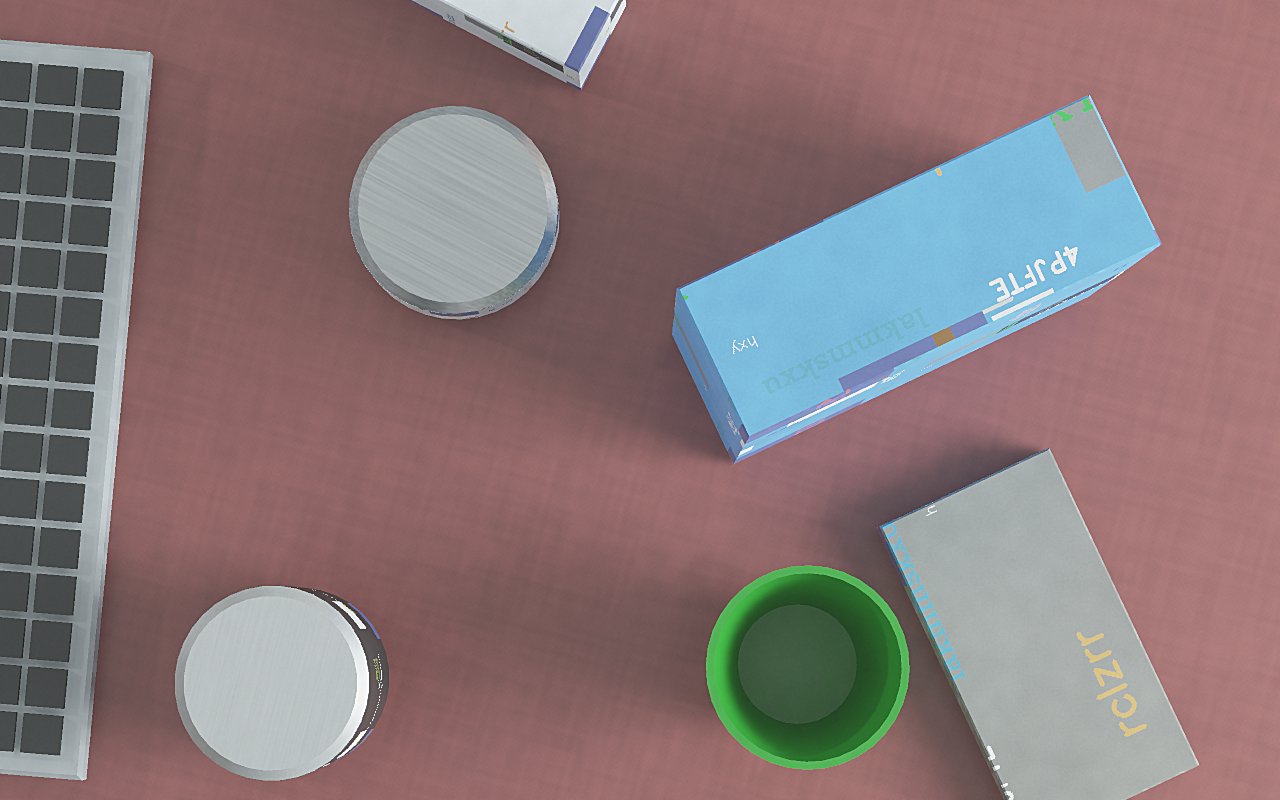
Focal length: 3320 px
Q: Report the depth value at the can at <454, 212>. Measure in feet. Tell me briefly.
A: 4.4 feet or so.
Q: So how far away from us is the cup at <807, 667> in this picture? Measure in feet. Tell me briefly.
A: The cup at <807, 667> sits about 4.5 feet away.
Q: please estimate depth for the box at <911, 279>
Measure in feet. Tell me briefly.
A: Estimated at 3.9 feet.
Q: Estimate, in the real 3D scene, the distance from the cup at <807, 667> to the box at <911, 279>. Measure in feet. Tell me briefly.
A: Around 0.8 feet, point to point.
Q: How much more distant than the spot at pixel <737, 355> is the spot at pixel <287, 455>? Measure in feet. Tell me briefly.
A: Around 0.6 feet deeper.
